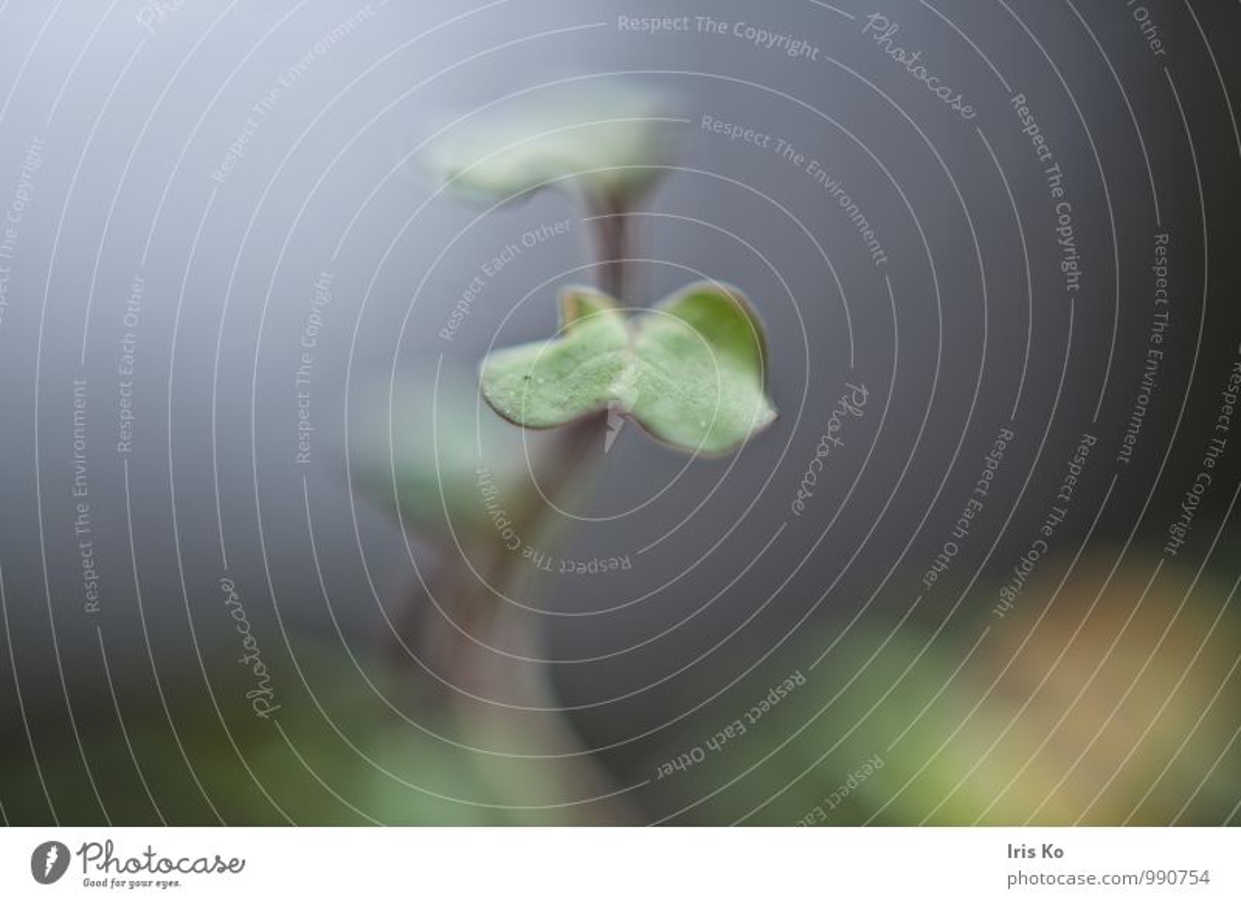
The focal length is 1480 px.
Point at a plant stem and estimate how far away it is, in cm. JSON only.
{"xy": [523, 627], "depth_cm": 7.5}
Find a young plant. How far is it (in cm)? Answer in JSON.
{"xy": [574, 397], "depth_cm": 7.3}
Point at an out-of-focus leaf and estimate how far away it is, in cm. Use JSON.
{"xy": [560, 145], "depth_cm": 7.4}
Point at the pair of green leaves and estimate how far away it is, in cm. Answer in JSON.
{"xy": [644, 370], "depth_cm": 7.3}
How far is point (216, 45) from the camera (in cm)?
7.4
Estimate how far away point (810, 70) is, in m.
0.08
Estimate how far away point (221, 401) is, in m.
0.07
